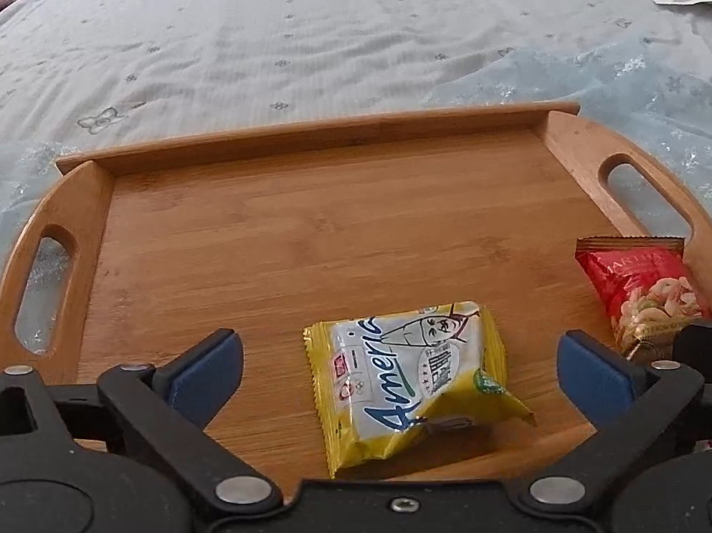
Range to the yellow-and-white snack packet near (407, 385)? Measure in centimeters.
Roughly 19.5 centimeters from the viewpoint.
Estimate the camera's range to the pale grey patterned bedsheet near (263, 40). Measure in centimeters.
I'd estimate 53.1 centimeters.
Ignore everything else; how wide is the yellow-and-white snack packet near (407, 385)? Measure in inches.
Probably around 3.1 inches.
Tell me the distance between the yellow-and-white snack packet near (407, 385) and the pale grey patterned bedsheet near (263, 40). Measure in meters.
roughly 0.443 meters
